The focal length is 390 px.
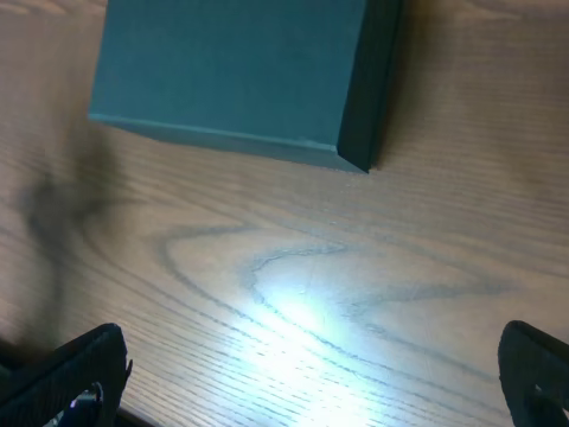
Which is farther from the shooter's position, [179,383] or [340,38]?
[179,383]

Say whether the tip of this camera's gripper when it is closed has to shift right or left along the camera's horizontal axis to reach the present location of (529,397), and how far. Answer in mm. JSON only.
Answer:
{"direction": "right", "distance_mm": 45}

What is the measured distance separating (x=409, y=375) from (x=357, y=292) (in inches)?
2.70

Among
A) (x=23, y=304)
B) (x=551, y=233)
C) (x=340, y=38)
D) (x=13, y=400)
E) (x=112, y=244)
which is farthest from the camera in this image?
(x=23, y=304)

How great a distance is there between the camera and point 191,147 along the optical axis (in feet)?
1.170

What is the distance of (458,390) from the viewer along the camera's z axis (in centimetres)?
25.6

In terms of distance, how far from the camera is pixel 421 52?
27.5 cm

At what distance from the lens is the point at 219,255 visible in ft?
1.114

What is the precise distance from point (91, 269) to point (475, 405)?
36.5cm

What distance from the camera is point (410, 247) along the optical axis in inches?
10.76

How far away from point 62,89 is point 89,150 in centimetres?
8.2

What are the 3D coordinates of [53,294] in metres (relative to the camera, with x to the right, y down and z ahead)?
(-0.245, 0.087, 0.423)

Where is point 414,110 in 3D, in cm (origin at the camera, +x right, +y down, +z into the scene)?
(9.5, -7.5, 27.5)

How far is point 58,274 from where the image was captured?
42.2cm

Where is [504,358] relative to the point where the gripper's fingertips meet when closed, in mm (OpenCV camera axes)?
(45, -1, -9)

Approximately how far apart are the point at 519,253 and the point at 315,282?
0.478 ft

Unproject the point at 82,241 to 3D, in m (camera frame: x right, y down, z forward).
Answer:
(-0.208, 0.029, 0.409)

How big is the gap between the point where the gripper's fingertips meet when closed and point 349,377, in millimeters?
217

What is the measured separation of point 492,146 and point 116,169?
33.9 cm

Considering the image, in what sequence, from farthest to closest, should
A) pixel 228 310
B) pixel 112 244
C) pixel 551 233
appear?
pixel 112 244 > pixel 228 310 > pixel 551 233

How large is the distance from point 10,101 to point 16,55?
0.054 metres

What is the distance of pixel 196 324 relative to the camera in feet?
1.138

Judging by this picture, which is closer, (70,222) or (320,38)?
(320,38)

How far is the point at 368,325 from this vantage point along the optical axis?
0.284 meters

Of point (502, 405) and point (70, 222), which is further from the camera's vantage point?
point (70, 222)

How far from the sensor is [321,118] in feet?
0.692

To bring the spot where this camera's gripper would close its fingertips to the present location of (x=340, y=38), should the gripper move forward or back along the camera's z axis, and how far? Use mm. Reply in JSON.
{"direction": "forward", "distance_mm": 113}
